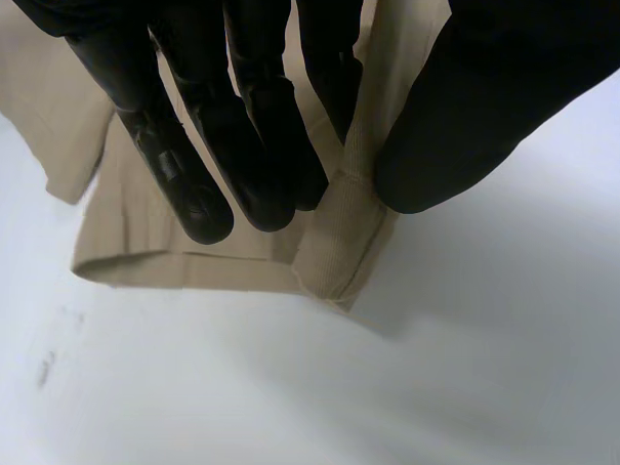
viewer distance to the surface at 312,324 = 8.7 inches
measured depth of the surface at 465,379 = 7.4 inches
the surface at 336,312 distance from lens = 8.6 inches
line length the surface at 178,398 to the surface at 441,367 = 6.0 inches
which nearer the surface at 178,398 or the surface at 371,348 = The surface at 371,348
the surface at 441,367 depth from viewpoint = 7.6 inches
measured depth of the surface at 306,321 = 8.7 inches
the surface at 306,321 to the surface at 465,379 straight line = 3.4 inches
